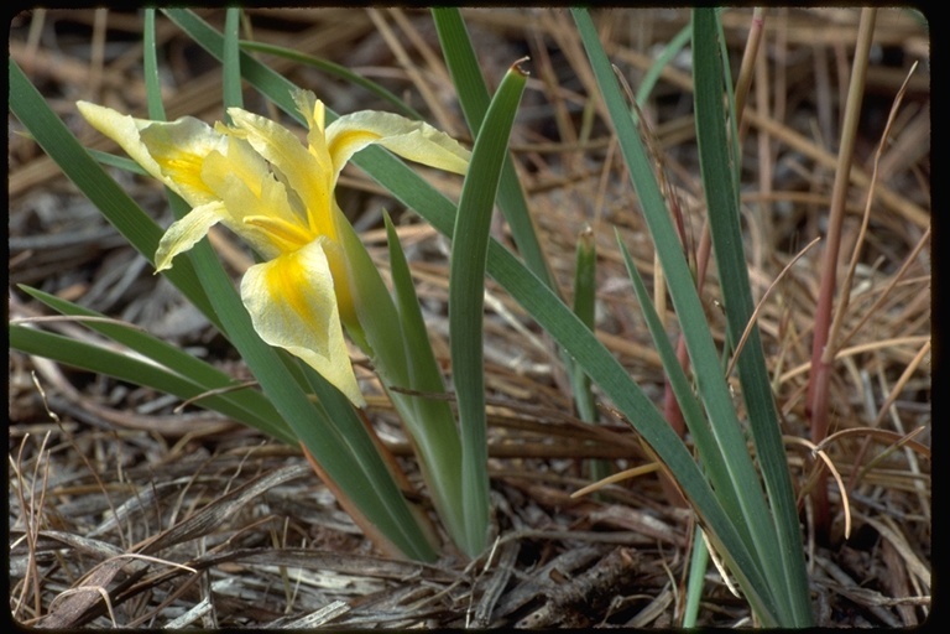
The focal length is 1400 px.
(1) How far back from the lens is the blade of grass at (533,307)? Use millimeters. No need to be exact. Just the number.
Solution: 342
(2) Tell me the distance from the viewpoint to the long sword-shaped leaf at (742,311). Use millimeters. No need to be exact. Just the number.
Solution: 342
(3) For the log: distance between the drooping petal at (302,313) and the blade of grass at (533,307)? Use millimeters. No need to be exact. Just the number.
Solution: 61
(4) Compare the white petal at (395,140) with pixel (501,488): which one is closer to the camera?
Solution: white petal at (395,140)
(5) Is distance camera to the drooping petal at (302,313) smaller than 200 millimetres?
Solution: no
